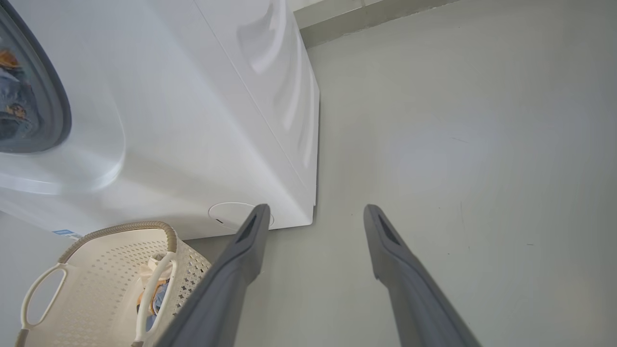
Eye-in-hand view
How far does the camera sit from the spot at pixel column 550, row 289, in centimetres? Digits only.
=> 25.5
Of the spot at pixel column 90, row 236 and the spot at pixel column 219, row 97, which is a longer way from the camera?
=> spot at pixel column 90, row 236
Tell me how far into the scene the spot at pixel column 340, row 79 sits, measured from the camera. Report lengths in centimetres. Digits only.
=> 66.0
